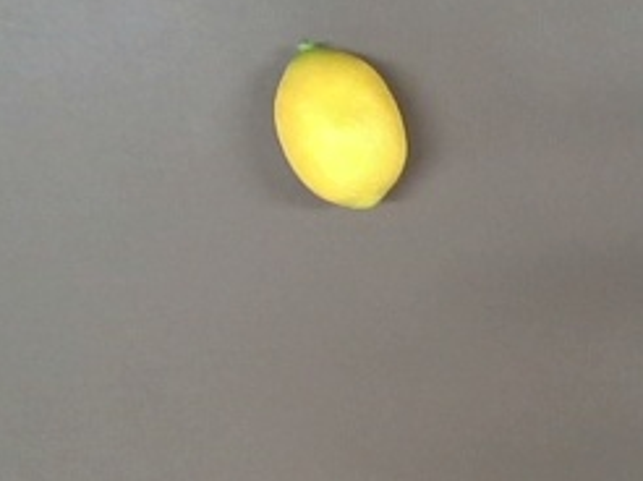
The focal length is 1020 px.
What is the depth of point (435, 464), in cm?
61.9
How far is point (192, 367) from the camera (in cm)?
60.5
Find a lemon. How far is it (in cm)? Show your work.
Pixel: (341, 134)
Opposite edges: (276, 95), (404, 159)
Size in the image = √((404 − 276)² + (159 − 95)²) = 143 px
True size ≈ 7.5 cm
Distance from the camera = focal length × true size / size in the image = 1020 × 7.5 / 143 = 53.5 cm
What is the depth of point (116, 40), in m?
0.572
